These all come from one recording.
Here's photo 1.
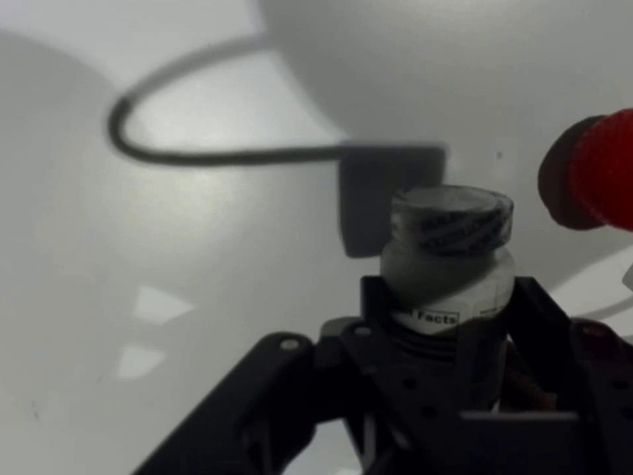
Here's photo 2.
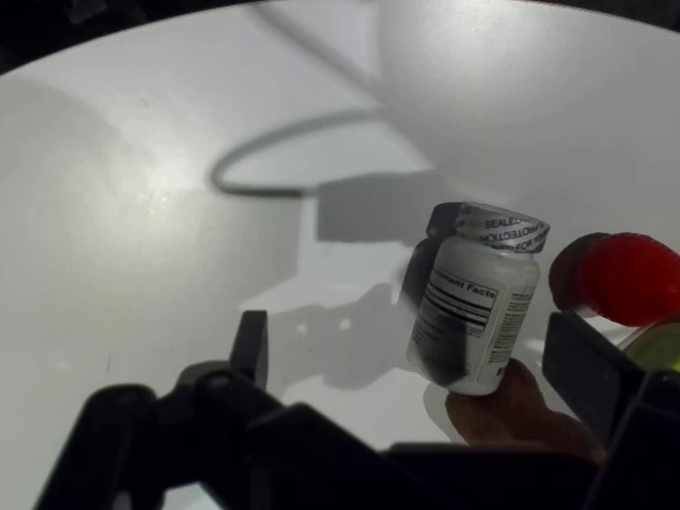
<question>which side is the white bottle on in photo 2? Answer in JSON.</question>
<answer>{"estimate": "right"}</answer>
